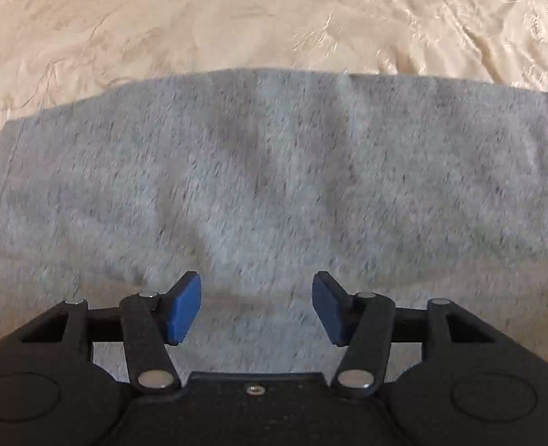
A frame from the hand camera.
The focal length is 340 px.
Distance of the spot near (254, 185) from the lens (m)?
0.246
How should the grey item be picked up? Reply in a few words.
Pinch an edge and lift gently
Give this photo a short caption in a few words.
Gripper over soft grey fabric
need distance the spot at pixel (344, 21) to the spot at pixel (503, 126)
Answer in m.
0.190
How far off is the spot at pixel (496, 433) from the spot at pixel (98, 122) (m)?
0.352
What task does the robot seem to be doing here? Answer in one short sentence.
It seems to be handling a piece of cloth, perhaps to fold or straighten it.
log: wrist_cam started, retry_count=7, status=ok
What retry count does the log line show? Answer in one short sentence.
The log line shows a retry count of 7.
